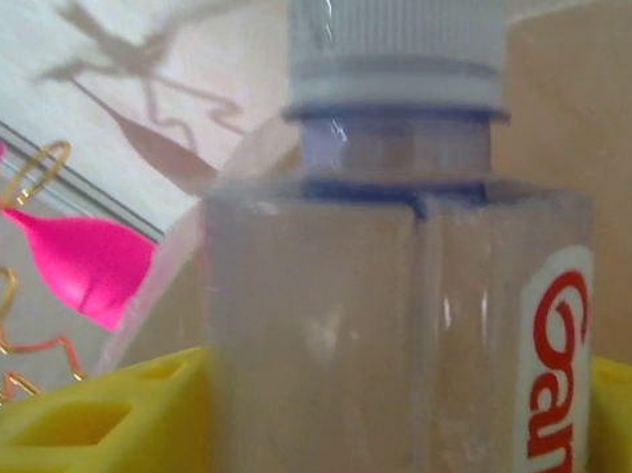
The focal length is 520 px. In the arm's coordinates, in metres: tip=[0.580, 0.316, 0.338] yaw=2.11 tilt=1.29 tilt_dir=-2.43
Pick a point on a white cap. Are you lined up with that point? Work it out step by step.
White cap: pixel (391, 31)
Where the gripper would land if lowered straight down: (387, 375)
Offset right in the picture ≈ 0.027 m
Offset up in the picture ≈ 0.022 m
Picture right, in the arm's axes = (cos(yaw), sin(yaw)) = (cos(2.11), sin(2.11)) = (-0.513, 0.858)
Picture up, in the arm's axes = (-sin(yaw), cos(yaw)) = (-0.858, -0.513)
Move = offset right · picture right + offset up · picture up = 0.027 · (-0.513, 0.858) + 0.022 · (-0.858, -0.513) = (-0.033, 0.012) m
Goal = tip + move = (0.580, 0.316) + (-0.033, 0.012) = (0.547, 0.328) m
Length of the move = √((-0.033)² + 0.012²) = 0.035 m
Lined up (within 0.02 m)? 0.035 ≥ 0.02, so no
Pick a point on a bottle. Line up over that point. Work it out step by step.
Bottle: pixel (400, 289)
Where the gripper would land if lowered straight down: (387, 375)
Offset right in the picture ≈ 0.019 m
Offset up in the picture ≈ -0.007 m (as if seen from straight overhead; perspective puts the point's pixel above the landing spot)
Picture right, in the arm's axes = (cos(yaw), sin(yaw)) = (cos(2.11), sin(2.11)) = (-0.513, 0.858)
Picture up, in the arm's axes = (-sin(yaw), cos(yaw)) = (-0.858, -0.513)
Move = offset right · picture right + offset up · picture up = 0.019 · (-0.513, 0.858) + (-0.007) · (-0.858, -0.513) = (-0.004, 0.020) m
Goal = tip + move = (0.580, 0.316) + (-0.004, 0.020) = (0.576, 0.336) m
Length of the move = √((-0.004)² + 0.020²) = 0.02040 m
Lined up before the move (within 0.02 m)? 0.02040 ≥ 0.02, so no
